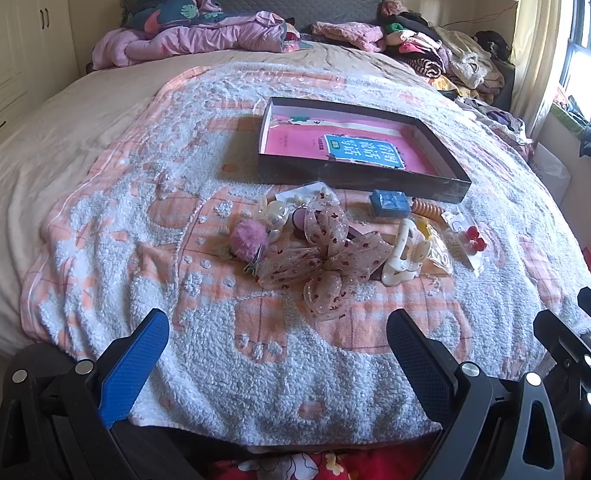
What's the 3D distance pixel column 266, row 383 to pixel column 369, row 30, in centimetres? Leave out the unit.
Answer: 192.8
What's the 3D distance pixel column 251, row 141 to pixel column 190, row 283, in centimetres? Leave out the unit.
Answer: 25.6
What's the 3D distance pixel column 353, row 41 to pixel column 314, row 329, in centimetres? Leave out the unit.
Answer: 176.7
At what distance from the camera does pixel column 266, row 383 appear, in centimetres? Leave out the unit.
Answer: 18.9
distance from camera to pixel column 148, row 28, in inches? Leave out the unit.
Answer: 36.3
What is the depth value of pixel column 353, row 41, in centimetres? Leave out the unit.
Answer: 131.4
